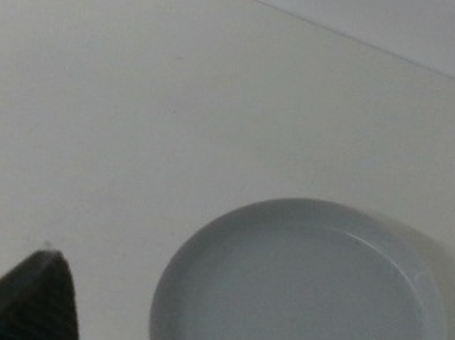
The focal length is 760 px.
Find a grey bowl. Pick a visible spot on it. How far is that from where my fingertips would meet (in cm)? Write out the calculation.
Where the fingertips would meet: at (311, 309), depth ≈ 11.9 cm
Grey bowl: at (300, 320), depth ≈ 50.8 cm
Forward = object depth − fingertip depth = 50.8 − 11.9 = 38.9 cm
Right of the fingertips ≈ 1.4 cm
Down from the fingertips ≈ 11.1 cm
Distance = √(forward² + right² + down²) = √(38.9² + 1.4² + 11.1²) = 40.5 cm
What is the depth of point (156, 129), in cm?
63.6
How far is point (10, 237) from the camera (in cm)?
56.1
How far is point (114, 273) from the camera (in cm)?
53.7
